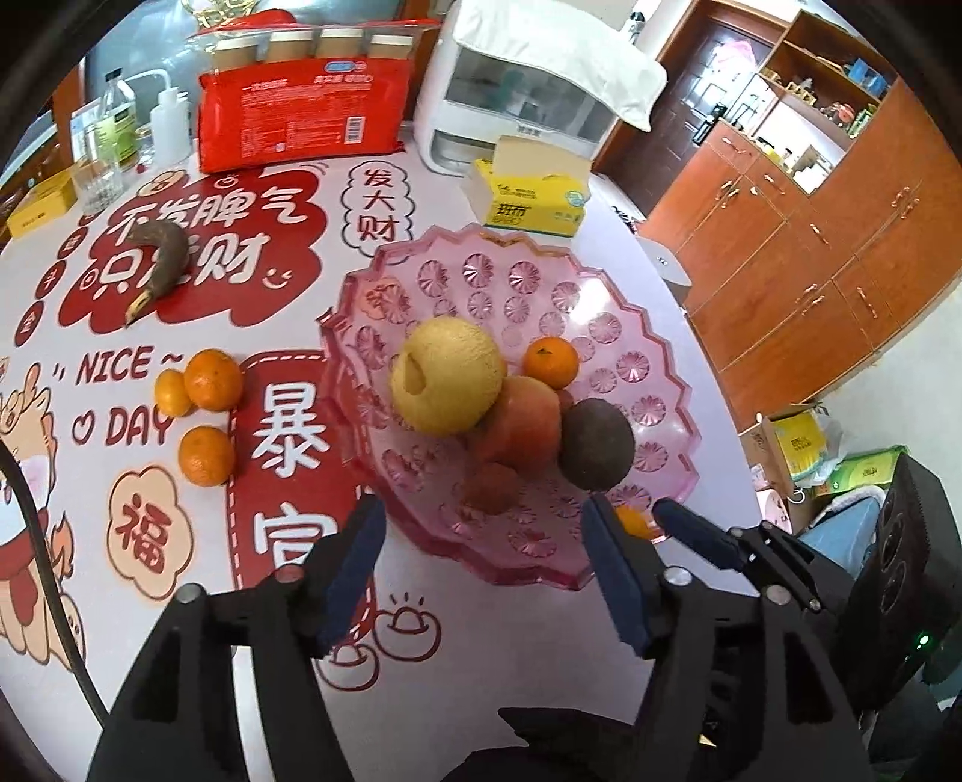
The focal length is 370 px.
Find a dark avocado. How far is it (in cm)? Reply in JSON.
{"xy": [596, 457], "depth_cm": 22.4}
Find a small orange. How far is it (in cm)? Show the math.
Location: (549, 362)
Edge pixels: (527, 348), (577, 373)
Size in the image = √((577 − 527)² + (373 − 348)²) = 56 px
Real size ≈ 4.4 cm
Distance = focal length × real size / size in the image = 370 × 4.4 / 56 = 29.1 cm
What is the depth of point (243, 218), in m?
0.303
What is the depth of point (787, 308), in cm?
114.9
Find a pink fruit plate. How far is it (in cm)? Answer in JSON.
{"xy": [522, 292], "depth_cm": 31.2}
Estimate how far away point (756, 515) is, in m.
0.335
